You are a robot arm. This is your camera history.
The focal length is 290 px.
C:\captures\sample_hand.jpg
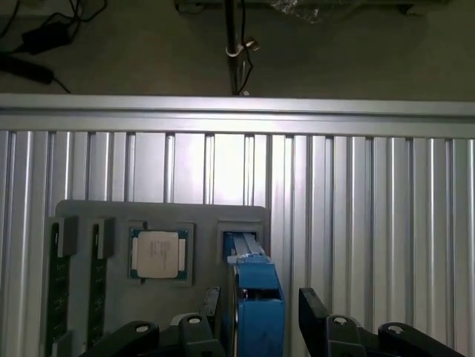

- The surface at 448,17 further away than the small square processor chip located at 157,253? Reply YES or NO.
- YES
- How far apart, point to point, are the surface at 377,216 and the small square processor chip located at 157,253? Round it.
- 21 cm
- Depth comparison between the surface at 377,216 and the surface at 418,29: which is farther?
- The surface at 418,29
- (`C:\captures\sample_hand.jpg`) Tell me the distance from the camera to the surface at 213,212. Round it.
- 28 cm
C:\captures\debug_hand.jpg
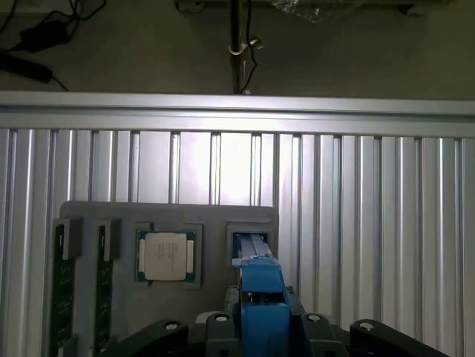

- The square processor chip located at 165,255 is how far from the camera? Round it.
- 26 cm
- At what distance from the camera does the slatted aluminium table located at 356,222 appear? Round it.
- 28 cm
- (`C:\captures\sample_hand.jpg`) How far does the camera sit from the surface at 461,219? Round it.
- 29 cm
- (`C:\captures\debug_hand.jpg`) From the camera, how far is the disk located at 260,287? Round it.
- 11 cm
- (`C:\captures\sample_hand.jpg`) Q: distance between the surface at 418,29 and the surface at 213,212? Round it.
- 130 cm
